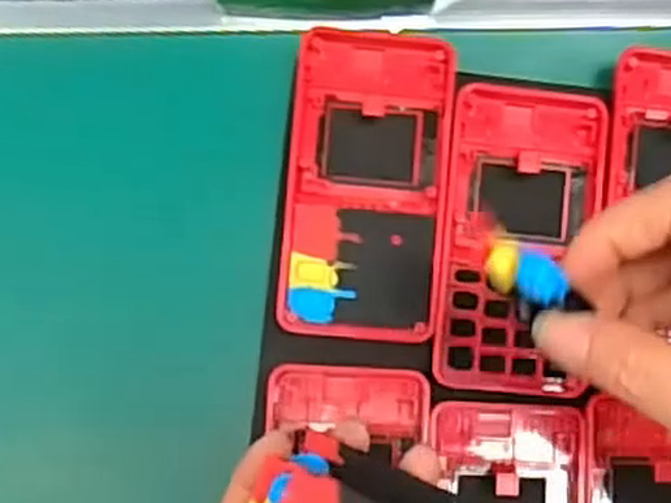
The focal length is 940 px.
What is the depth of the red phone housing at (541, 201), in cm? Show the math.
Opposite edges: (535, 87), (503, 395)
Actual size ≈ 12.4 cm
Size in the image = sqrt((535 - 503)^2 + (395 - 87)^2) = 310 px
Distance from the camera = focal length * actual size / size in the image = 940 * 12.4 / 310 = 37.6 cm
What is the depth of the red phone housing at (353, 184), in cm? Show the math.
Opposite edges: (378, 33), (351, 339)
Actual size ≈ 12.2 cm
Size in the image = sqrt((378 - 351)^2 + (339 - 33)^2) = 307 px
Distance from the camera = focal length * actual size / size in the image = 940 * 12.2 / 307 = 37.4 cm
